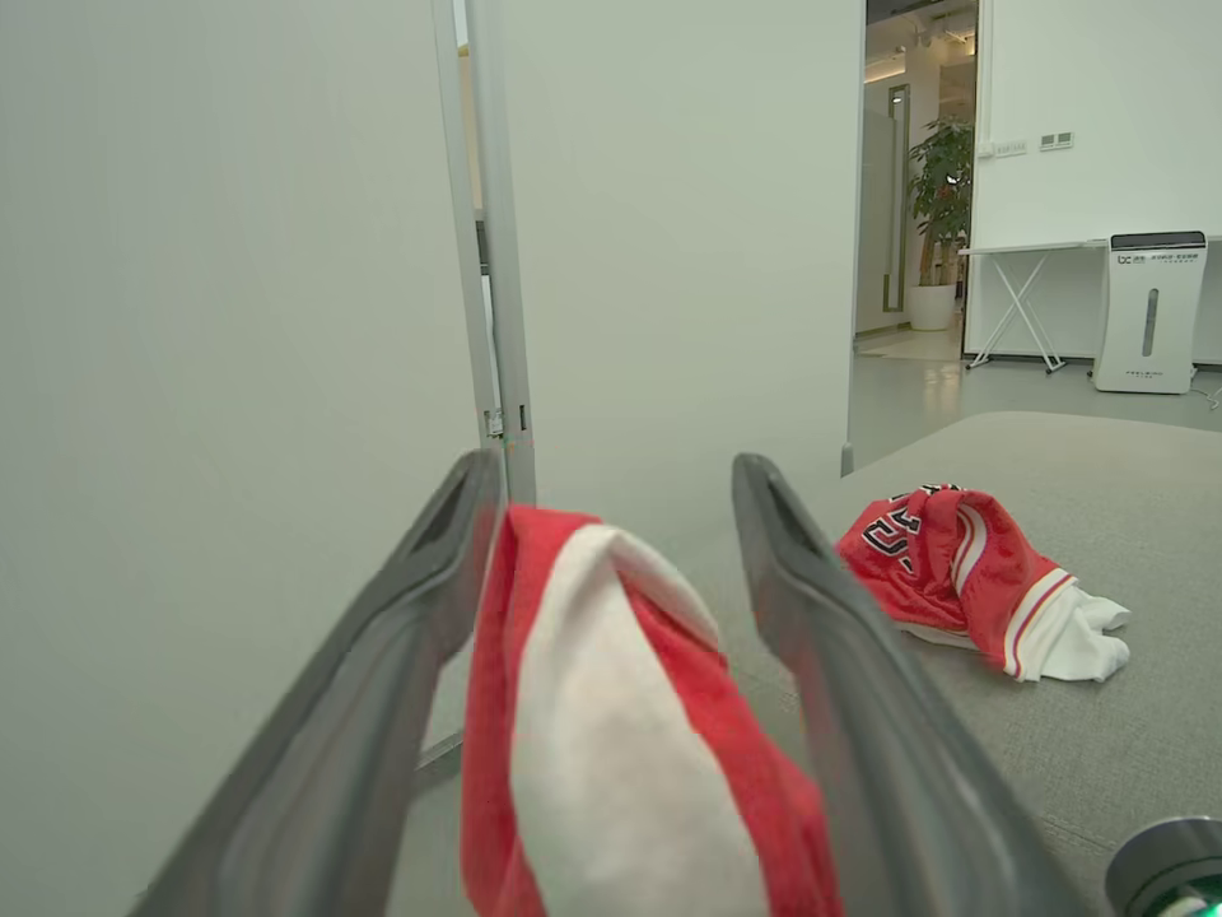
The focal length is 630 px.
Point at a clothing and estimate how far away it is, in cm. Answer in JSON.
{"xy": [955, 575], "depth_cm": 46.5}
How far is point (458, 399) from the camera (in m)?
0.76
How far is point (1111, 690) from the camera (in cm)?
41.0
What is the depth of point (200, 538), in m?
0.59
